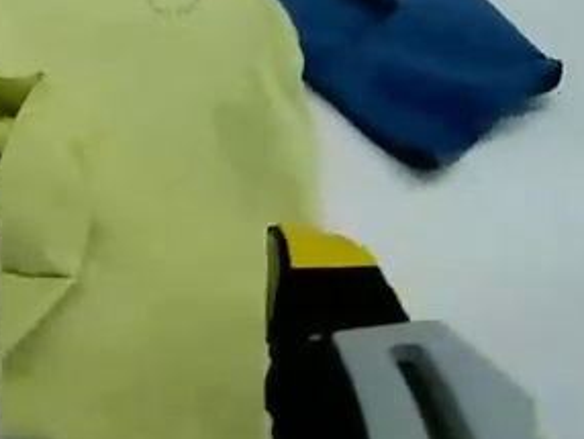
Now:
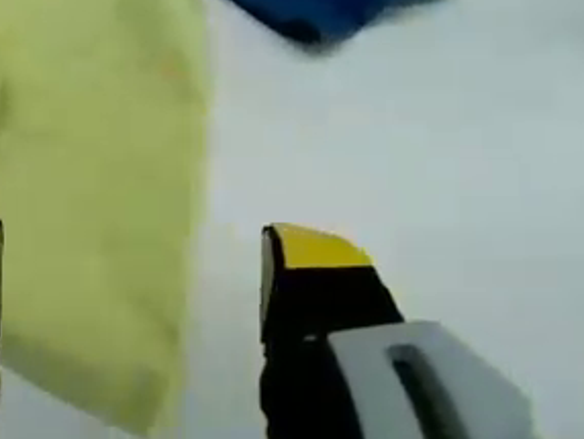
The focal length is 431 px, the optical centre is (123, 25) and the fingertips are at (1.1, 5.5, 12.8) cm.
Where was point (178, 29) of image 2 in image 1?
[288, 148]
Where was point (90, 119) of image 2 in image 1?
[192, 255]
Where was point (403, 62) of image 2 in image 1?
[511, 186]
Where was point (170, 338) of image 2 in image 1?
out of view
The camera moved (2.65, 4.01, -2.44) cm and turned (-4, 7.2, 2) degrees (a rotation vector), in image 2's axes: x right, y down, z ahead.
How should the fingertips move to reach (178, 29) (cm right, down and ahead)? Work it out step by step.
Same point in image 1: (288, 148)
Lens distortion: too large to triangulate
Estimated depth: about 20.9 cm
Right of the camera = (x - centre x) * depth / focal length = (178 - 123) * 20.9 / 431 = 2.7 cm
Down from the camera = (y - centre y) * depth / focal length = (29 - 25) * 20.9 / 431 = 0.2 cm
From the fingertips = (right, down, depth) - fingertips = (2.7, 0.2, 20.9) - (1.1, 5.5, 12.8) = (1.6, -5.3, 8.1) cm
Between the fingers? no
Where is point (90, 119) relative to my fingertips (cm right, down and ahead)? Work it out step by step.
Same point in image 1: (192, 255)
Lens distortion: too large to triangulate
Estimated depth: about 18.8 cm
Right of the camera = (x - centre x) * depth / focal length = (90 - 123) * 18.8 / 431 = -1.4 cm
Down from the camera = (y - centre y) * depth / focal length = (119 - 25) * 18.8 / 431 = 4.1 cm
From the fingertips = (right, down, depth) - fingertips = (-1.4, 4.1, 18.8) - (1.1, 5.5, 12.8) = (-2.5, -1.4, 6.0) cm
Between the fingers? no
